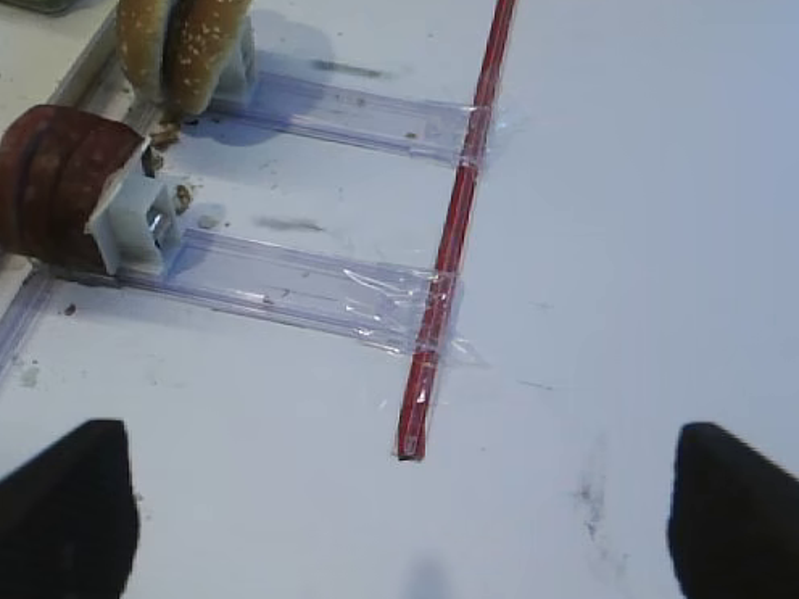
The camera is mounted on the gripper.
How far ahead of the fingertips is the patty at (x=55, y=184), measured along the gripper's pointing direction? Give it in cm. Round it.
It's 19 centimetres.
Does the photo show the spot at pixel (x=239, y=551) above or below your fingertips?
The spot at pixel (x=239, y=551) appears below the fingertips in the photo.
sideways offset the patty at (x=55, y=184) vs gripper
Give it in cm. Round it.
13 centimetres left to line up with the patty at (x=55, y=184).
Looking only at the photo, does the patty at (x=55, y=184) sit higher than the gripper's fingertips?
Yes.
